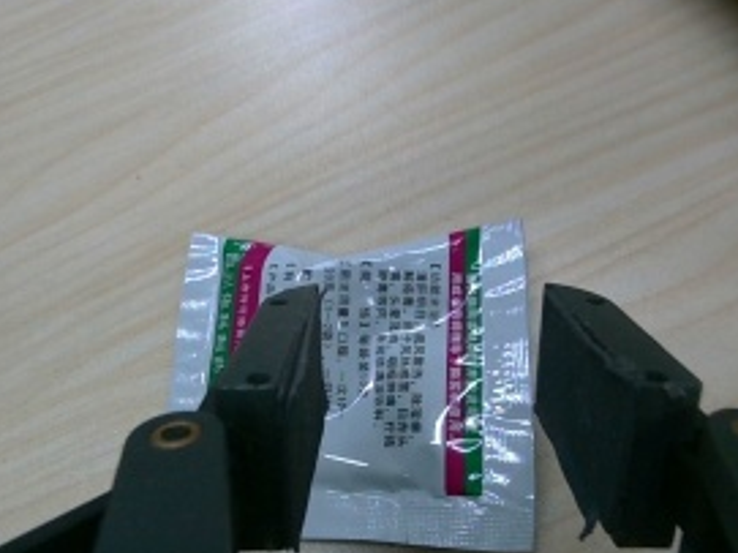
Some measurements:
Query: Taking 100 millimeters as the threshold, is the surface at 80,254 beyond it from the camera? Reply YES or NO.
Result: YES
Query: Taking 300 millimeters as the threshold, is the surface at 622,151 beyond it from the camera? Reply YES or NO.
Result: NO
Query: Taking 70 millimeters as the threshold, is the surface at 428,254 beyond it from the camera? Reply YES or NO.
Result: YES
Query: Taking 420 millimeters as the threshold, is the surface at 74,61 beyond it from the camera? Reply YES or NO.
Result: NO
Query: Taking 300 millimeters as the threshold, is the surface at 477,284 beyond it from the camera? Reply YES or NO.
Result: NO
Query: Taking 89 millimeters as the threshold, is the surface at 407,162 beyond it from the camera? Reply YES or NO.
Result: YES
